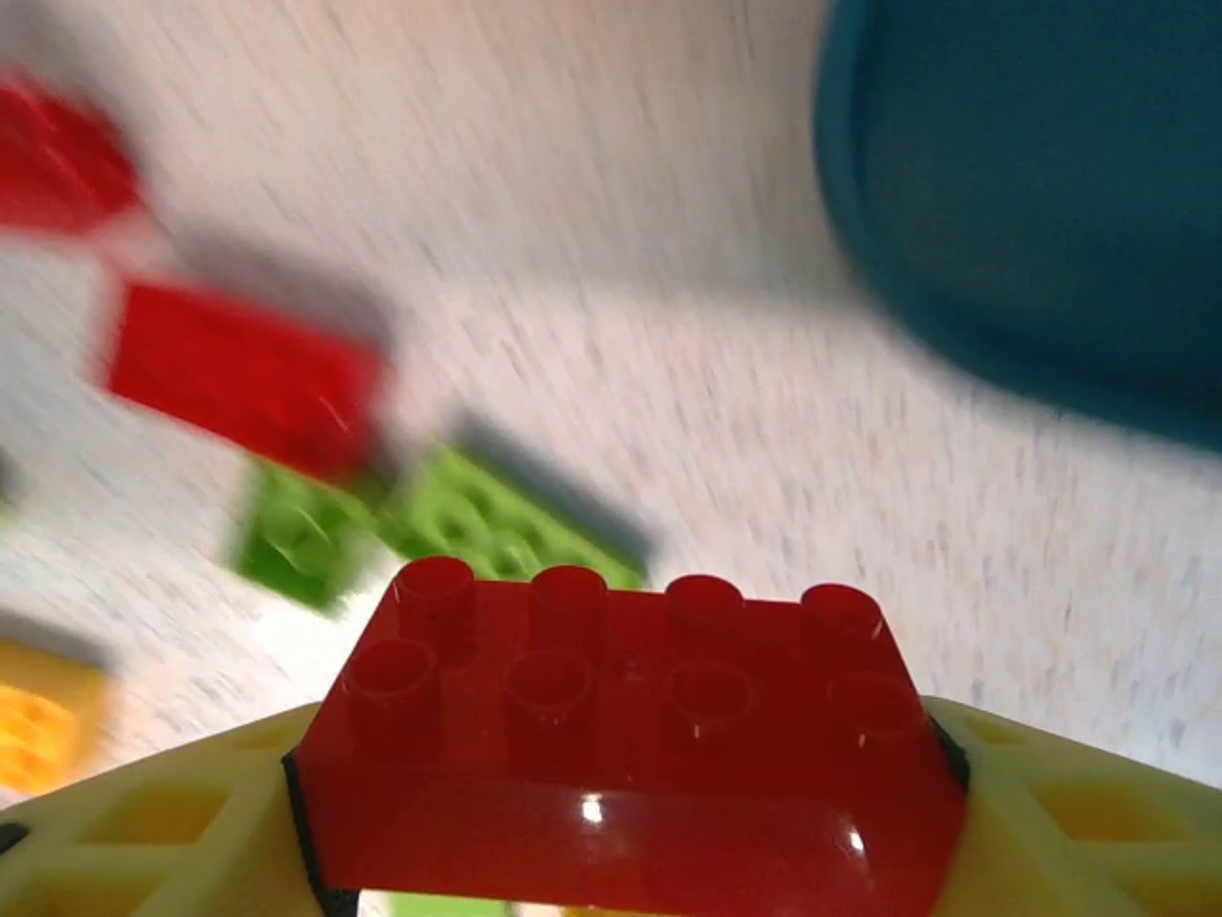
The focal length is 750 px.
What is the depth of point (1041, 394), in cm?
11.6
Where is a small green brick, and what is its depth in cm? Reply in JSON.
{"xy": [308, 543], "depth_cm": 18.4}
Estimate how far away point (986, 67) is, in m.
0.16
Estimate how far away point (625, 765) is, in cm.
6.9
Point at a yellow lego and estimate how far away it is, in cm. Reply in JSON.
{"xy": [52, 696], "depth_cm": 20.7}
